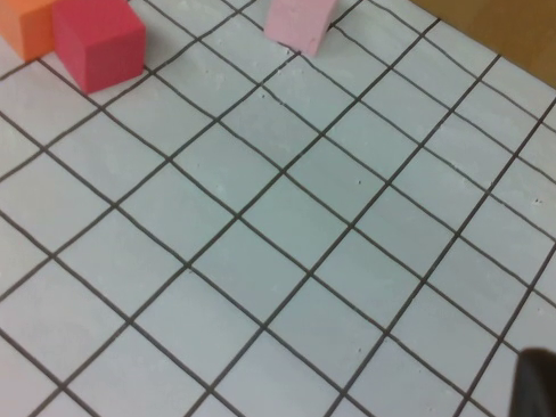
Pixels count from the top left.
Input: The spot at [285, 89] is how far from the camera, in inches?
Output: 16.4 inches.
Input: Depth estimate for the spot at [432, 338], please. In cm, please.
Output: 34.7 centimeters.
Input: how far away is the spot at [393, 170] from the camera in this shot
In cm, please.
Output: 40.1 centimeters.
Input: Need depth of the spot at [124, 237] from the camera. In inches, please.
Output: 13.4 inches.
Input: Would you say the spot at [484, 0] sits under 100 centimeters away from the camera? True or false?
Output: True.
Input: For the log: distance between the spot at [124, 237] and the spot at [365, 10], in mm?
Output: 239 millimeters.
